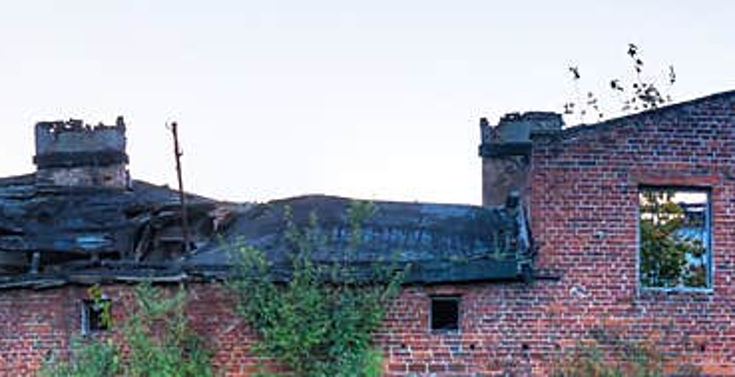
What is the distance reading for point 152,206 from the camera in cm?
2875

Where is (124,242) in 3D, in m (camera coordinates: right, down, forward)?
(-3.55, 0.79, 28.38)

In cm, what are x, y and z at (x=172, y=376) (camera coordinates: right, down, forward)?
(-224, 216, 2232)

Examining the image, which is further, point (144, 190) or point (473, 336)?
point (144, 190)

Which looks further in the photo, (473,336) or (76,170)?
(76,170)

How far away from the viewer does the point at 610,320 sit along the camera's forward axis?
73.2 ft

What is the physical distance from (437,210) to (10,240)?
21.9ft

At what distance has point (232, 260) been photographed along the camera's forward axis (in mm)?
22927

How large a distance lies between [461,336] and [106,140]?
9953mm

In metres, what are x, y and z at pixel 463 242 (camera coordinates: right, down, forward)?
(1.28, 0.72, 25.49)

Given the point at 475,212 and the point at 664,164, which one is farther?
the point at 475,212

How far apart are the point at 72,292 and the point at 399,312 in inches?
156

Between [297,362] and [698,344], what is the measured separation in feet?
15.5

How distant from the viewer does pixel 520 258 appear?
22.2 m

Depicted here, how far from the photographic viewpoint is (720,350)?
22.3 metres

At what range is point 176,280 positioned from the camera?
2272 centimetres

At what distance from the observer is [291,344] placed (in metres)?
22.1

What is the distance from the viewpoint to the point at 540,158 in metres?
22.6

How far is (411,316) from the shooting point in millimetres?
22312

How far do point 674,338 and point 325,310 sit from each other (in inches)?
162

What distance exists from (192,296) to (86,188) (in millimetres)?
7652
